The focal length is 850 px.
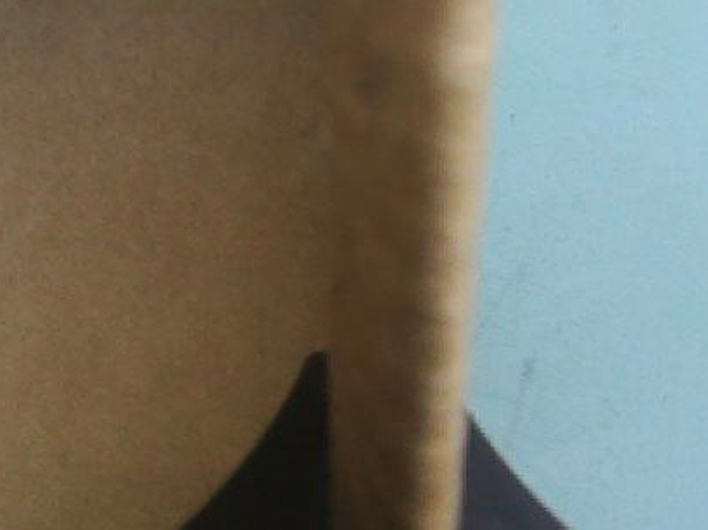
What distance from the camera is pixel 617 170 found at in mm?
478

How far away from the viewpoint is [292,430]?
0.10m

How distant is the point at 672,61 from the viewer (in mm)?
499

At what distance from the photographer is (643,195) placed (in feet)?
1.55

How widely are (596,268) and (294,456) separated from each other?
0.39m

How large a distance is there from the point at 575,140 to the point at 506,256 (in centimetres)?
8.2

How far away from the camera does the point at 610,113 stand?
1.604 ft

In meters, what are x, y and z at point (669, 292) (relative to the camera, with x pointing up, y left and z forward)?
(-0.014, -0.167, 0.456)

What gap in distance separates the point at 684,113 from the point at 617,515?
0.23 metres

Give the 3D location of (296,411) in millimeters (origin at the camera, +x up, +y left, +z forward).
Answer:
(-17, 7, 101)

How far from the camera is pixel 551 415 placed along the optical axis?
0.44 metres

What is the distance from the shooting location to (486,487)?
87 mm

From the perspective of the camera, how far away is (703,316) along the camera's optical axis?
45.2 centimetres

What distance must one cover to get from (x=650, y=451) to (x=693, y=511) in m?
0.03

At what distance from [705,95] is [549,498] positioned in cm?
24.7

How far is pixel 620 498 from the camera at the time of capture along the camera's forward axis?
16.74 inches

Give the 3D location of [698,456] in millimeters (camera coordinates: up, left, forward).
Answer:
(-93, -169, 430)

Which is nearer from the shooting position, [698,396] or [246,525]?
[246,525]

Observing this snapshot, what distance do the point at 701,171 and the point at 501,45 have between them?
135mm

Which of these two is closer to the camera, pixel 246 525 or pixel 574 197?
pixel 246 525

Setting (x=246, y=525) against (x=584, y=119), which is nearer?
(x=246, y=525)
